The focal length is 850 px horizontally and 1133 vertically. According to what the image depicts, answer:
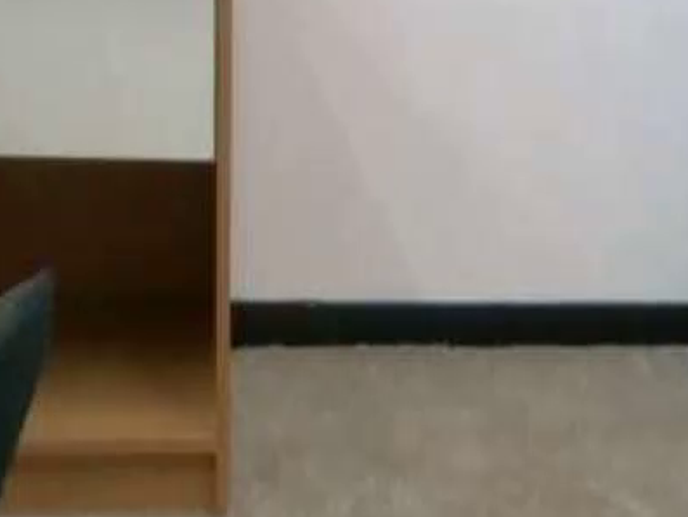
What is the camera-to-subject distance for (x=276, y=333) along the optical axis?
111.8 cm

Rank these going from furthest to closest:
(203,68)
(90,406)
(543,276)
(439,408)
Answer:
1. (543,276)
2. (439,408)
3. (90,406)
4. (203,68)

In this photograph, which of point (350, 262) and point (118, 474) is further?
point (350, 262)

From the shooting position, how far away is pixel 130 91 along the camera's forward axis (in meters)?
0.71

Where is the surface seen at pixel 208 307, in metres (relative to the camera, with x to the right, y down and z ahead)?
(-0.162, 0.045, 1.008)

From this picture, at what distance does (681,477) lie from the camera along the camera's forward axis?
3.090ft

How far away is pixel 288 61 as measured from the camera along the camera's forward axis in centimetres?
105.4

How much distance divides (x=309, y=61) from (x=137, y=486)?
1.494 feet

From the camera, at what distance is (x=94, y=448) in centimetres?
79.1

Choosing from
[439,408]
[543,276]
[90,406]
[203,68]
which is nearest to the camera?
[203,68]

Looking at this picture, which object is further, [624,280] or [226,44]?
[624,280]

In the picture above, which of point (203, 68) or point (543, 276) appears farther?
point (543, 276)

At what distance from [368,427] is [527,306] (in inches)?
12.02

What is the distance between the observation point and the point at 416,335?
114.7 cm

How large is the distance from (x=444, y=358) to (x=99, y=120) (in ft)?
1.86

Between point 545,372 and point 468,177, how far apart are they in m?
0.21

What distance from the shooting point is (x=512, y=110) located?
110.5cm

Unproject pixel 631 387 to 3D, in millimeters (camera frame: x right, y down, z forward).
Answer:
(369, 125, 1095)

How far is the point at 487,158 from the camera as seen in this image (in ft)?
3.66

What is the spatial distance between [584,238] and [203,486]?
601 mm

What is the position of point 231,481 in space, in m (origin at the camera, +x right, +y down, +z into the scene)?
(-0.117, 0.174, 0.871)

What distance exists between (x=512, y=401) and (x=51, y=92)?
2.020 feet

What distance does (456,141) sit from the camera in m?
1.10
